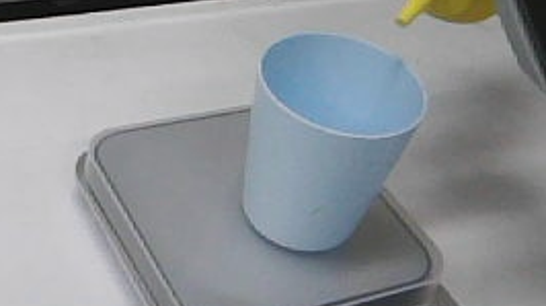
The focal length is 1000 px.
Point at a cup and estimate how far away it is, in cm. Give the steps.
Pixel: (337, 109)
Edges: (267, 237), (365, 42)
Size in pixels = √((365 - 267)² + (237 - 42)²) = 218 px
Actual size ≈ 10.0 cm
Distance = focal length · actual size / size in pixels = 1000 · 10.0 / 218 = 45.9 cm
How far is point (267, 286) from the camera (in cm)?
46.2
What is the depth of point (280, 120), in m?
0.427
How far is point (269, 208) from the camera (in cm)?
46.5
